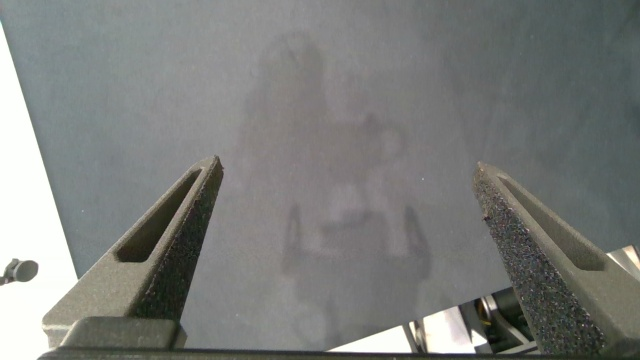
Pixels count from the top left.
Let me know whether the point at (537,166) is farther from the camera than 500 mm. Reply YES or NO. NO
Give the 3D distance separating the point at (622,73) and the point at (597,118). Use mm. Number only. 47
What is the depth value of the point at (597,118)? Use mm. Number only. 295
